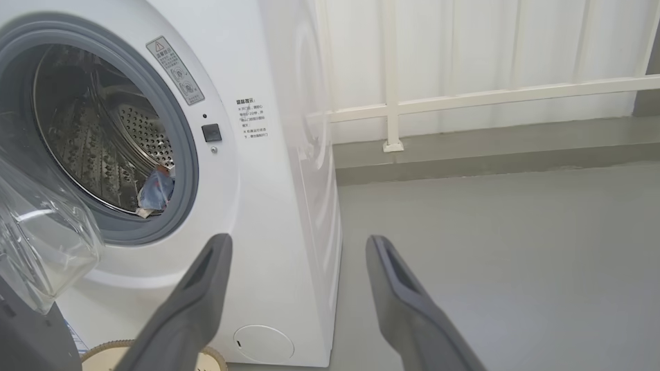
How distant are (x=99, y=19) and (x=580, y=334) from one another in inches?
33.41

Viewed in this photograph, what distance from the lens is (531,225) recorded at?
2.905 feet

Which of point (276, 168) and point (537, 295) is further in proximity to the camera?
point (537, 295)

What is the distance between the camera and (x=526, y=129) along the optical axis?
1249 millimetres

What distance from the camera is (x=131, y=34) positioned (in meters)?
0.354

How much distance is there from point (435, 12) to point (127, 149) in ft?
3.177

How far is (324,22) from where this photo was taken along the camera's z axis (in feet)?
3.532

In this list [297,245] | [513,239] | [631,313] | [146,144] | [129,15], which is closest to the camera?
[129,15]

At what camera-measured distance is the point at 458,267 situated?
788 mm

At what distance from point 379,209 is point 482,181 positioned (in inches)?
13.21

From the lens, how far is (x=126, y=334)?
0.578 m

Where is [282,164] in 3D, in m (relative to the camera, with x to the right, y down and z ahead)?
(-0.057, -0.025, 0.397)

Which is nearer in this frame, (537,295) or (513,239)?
(537,295)

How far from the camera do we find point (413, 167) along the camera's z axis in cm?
115.0

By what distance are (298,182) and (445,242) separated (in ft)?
1.867

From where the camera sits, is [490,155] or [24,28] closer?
[24,28]

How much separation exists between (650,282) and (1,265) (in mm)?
969

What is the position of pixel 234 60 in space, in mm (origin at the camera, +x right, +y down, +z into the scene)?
(-101, -132, 346)

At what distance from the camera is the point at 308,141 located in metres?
0.507

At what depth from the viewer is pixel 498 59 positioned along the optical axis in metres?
1.129

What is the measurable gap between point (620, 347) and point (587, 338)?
1.75 inches

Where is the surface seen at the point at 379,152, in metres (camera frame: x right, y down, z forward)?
(0.170, -0.114, 1.213)

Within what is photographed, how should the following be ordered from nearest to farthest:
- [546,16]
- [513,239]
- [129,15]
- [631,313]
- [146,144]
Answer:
[129,15] → [631,313] → [146,144] → [513,239] → [546,16]
